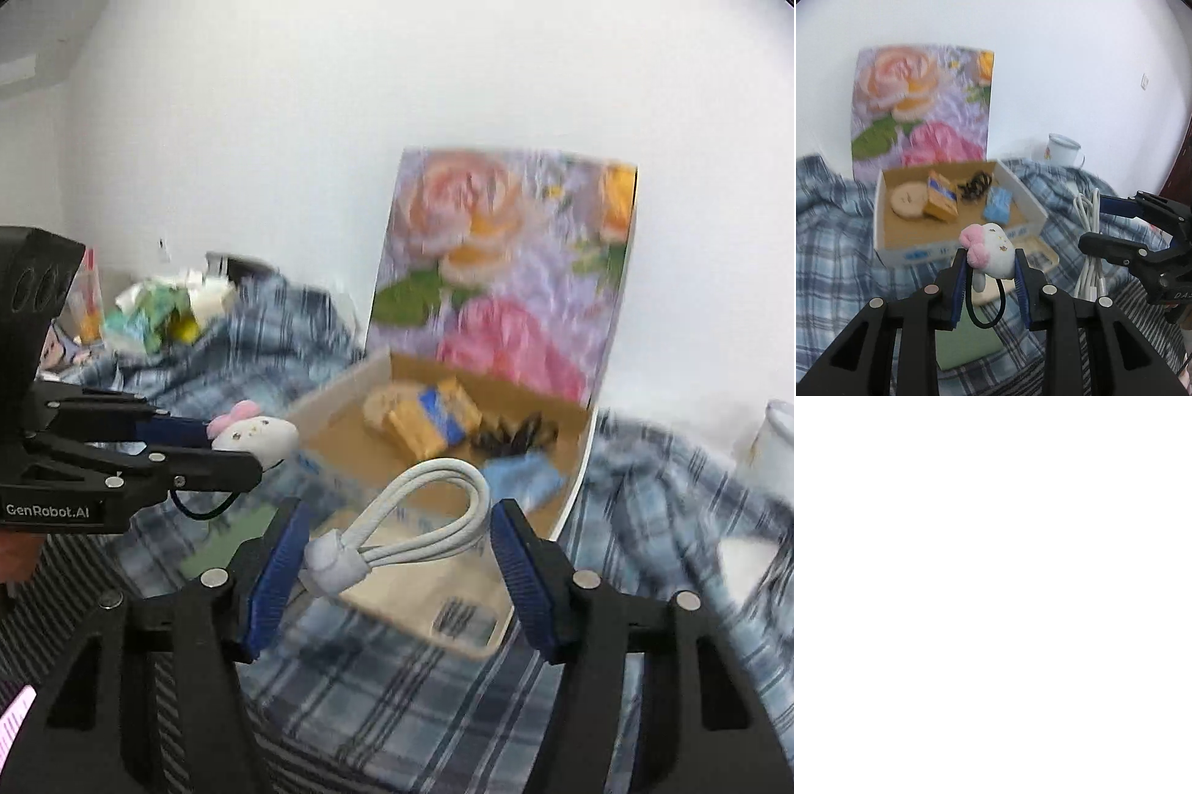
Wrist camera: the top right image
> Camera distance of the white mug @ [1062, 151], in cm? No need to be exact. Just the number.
50
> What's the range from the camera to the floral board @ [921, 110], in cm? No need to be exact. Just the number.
32
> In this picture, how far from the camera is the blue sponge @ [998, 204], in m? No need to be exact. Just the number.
0.28
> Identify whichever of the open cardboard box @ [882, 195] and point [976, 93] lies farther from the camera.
point [976, 93]
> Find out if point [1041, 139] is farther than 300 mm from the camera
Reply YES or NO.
YES
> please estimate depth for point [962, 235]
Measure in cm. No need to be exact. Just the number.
12
